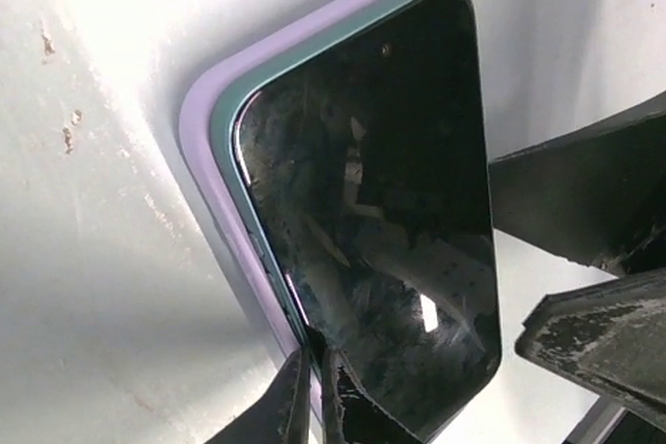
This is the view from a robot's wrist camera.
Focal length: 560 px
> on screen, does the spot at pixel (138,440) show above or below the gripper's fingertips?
below
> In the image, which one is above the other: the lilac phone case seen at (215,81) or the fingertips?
the lilac phone case seen at (215,81)
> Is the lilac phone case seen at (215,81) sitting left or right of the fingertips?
left
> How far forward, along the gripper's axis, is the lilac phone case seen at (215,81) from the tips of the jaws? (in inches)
1
